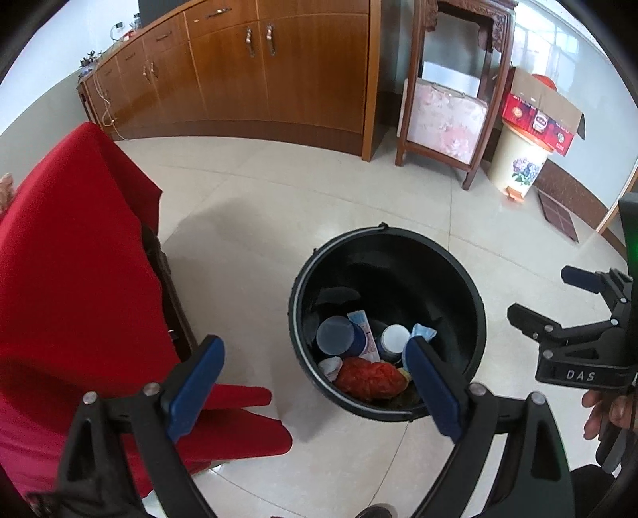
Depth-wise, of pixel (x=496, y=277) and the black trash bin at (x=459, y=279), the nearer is the black trash bin at (x=459, y=279).
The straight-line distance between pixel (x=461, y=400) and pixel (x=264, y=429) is 12.3 inches.
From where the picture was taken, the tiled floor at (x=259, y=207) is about 27.9 inches away.
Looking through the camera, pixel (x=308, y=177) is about 31.0 inches away.
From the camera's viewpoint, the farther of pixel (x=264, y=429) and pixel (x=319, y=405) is pixel (x=319, y=405).
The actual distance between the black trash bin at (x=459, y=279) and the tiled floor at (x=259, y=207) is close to 23.3 inches.
